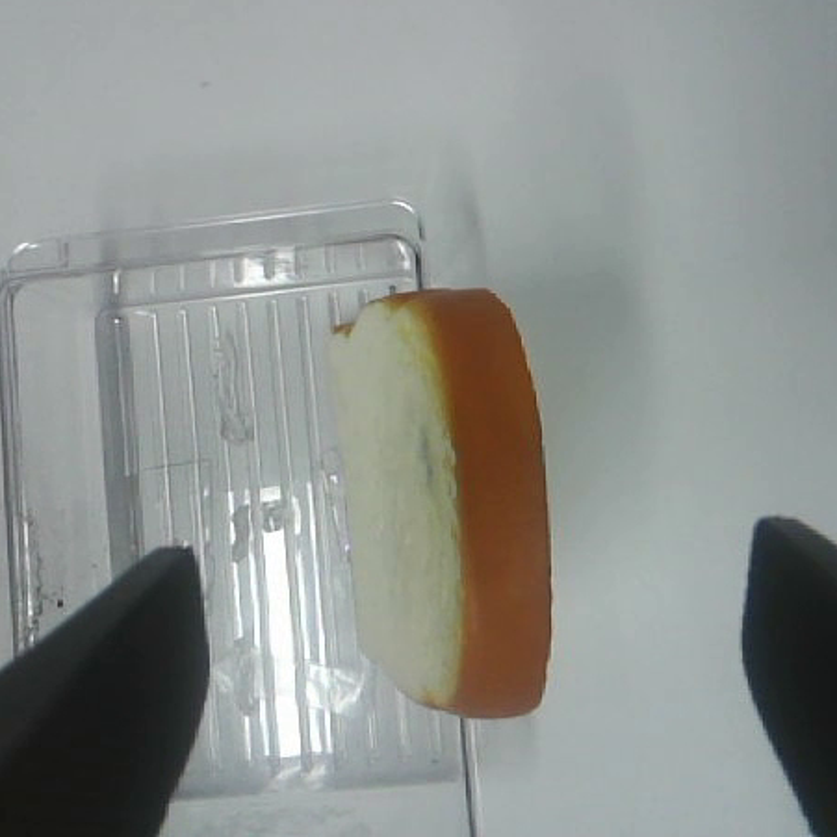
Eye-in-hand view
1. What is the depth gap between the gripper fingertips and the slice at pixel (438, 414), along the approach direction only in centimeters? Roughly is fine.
Roughly 8 cm
